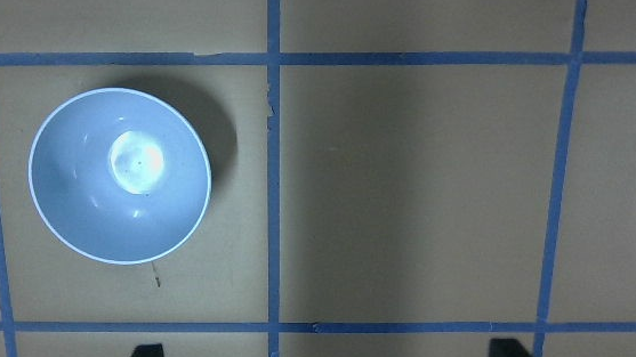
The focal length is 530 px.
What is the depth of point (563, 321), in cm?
47.4
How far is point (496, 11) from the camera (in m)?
0.414
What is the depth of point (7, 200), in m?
0.455
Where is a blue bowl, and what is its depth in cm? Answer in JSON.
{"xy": [120, 165], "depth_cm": 44.5}
